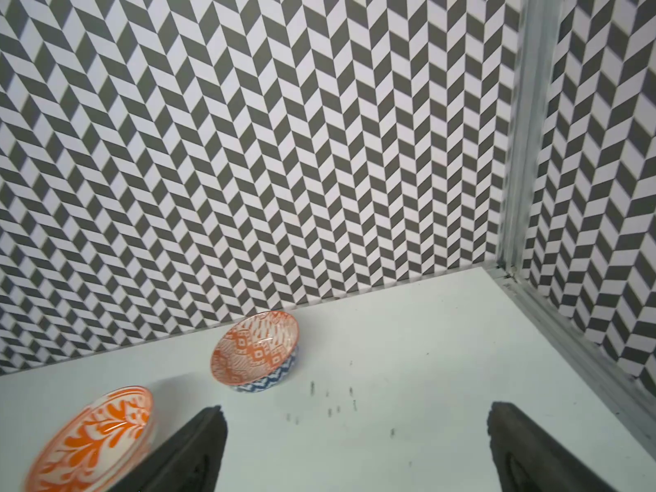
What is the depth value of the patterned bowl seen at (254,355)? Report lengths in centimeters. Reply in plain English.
Close to 40.6 cm.

